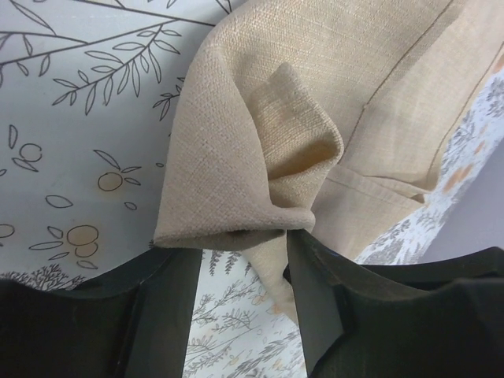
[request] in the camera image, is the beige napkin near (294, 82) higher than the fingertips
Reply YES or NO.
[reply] YES.
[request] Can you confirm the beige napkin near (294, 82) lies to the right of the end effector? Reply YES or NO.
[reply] YES
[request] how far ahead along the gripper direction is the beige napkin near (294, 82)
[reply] Estimated 0.015 m.
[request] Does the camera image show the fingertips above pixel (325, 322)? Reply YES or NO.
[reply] YES.
